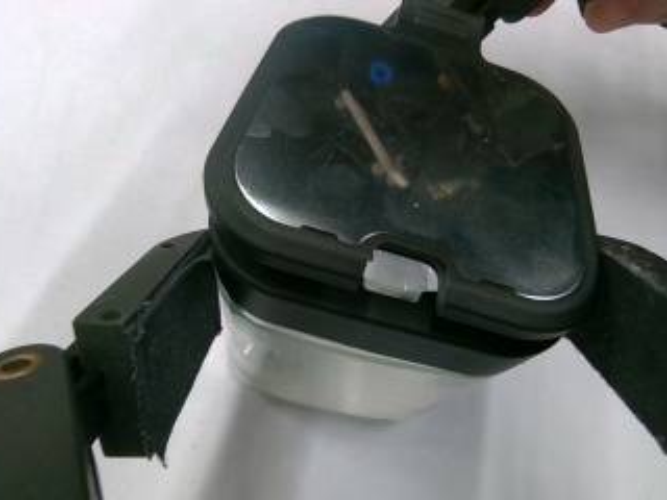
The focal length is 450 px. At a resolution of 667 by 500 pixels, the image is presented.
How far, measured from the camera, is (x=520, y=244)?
7.9 cm

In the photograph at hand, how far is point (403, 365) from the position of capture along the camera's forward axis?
8.7 cm

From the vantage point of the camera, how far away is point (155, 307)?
0.072 metres

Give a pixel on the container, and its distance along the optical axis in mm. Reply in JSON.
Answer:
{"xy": [394, 196], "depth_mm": 80}

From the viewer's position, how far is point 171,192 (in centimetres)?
18.1

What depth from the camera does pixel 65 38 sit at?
0.687 feet

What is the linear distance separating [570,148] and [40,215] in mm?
173

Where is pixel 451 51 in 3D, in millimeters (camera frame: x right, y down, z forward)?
(28, -47, 105)

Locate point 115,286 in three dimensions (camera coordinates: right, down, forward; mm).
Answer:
(-36, 6, 76)

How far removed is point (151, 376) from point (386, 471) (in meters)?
0.101

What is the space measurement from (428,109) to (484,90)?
0.63 inches

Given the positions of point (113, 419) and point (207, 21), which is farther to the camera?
point (207, 21)

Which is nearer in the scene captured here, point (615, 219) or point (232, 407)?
point (232, 407)

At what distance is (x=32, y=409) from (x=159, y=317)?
2.1 cm

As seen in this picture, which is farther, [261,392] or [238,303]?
[261,392]

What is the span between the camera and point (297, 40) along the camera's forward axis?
9.5 centimetres

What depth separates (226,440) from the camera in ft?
0.466

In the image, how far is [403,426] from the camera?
0.154 meters
